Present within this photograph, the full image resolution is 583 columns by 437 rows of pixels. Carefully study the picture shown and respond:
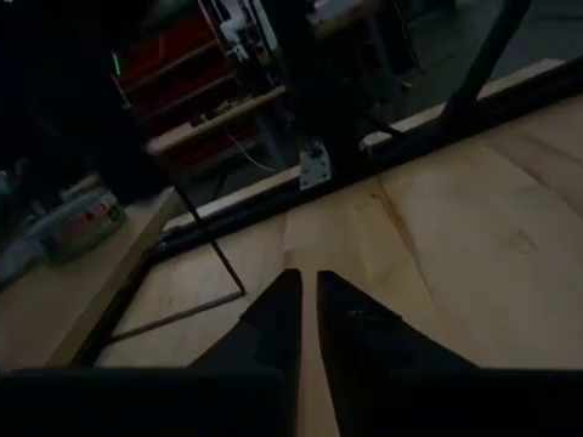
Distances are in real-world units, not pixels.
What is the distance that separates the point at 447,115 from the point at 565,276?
32.3 centimetres

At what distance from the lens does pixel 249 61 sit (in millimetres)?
2549

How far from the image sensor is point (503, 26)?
49.1cm

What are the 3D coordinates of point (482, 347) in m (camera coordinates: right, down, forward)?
(0.128, 0.087, 0.266)

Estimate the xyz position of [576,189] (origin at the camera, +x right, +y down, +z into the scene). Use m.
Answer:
(0.257, -0.026, 0.361)

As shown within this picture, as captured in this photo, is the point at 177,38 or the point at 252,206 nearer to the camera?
the point at 252,206

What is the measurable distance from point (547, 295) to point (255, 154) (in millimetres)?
3110

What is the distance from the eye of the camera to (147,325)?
48.8cm

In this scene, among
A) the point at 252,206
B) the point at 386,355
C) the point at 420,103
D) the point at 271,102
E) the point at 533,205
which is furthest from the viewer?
the point at 420,103

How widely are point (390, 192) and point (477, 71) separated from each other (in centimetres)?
19.6

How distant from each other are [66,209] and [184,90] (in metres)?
3.433

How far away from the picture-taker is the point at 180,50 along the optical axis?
337.6 centimetres

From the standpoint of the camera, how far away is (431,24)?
4176 millimetres

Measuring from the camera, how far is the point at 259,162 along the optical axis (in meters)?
3.297

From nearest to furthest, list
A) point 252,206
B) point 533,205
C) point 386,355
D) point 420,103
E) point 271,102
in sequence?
point 386,355 → point 533,205 → point 252,206 → point 271,102 → point 420,103

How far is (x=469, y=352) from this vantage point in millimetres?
267

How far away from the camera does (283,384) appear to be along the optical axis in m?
0.048

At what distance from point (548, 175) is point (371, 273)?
8.03 inches

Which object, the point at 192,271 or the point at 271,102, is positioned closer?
the point at 192,271

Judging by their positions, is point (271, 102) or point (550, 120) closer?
point (550, 120)

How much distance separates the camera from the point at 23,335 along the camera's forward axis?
9.14 inches

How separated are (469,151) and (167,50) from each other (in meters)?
3.455

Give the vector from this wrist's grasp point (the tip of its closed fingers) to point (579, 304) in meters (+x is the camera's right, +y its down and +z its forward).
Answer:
(0.184, 0.037, 0.154)

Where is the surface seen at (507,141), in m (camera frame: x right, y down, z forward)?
(0.267, -0.096, 0.495)

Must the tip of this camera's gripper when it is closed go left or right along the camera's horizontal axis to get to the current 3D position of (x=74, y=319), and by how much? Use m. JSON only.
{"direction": "left", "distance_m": 0.132}

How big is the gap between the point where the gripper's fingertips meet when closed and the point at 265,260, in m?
0.396

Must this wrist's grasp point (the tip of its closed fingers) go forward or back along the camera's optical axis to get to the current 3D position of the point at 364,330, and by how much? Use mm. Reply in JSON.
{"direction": "back", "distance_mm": 39}
